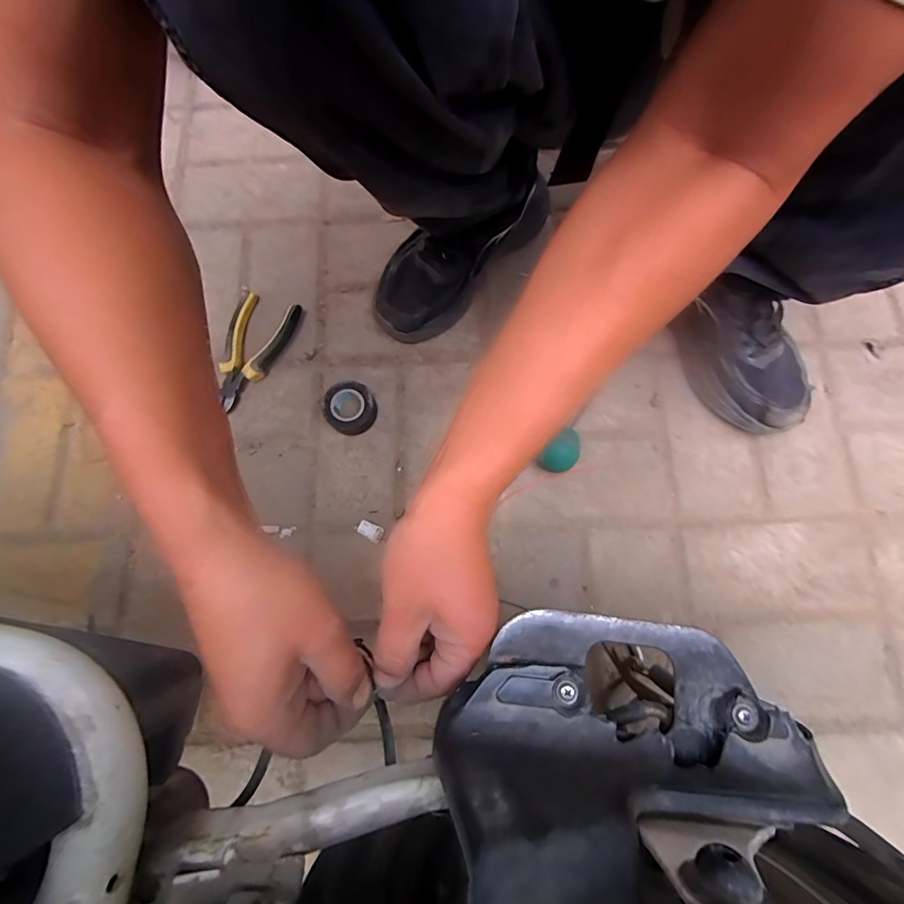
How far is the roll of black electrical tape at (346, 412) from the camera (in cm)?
49.7
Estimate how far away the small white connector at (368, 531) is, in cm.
47.3
